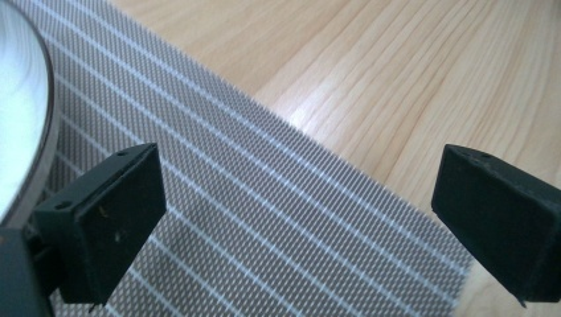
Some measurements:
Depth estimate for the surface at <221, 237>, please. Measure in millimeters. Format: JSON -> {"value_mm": 112}
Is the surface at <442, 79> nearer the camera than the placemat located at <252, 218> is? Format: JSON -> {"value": false}
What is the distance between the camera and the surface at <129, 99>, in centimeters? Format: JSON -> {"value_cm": 13.7}
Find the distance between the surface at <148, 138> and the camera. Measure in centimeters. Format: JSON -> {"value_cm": 12.9}
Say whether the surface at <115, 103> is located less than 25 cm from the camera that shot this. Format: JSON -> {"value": true}
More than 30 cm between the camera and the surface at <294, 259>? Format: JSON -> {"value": false}
